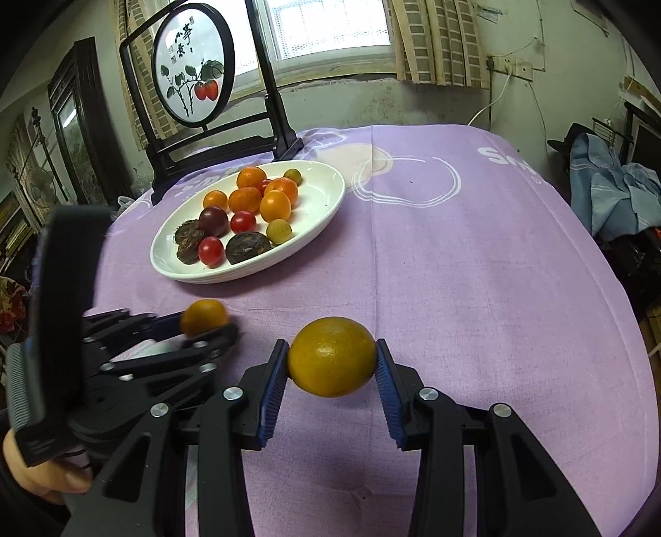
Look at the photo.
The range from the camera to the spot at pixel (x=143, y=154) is 1094 mm.
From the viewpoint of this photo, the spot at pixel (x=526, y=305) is 157 mm away.
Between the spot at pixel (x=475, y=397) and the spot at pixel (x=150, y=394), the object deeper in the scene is the spot at pixel (x=475, y=397).
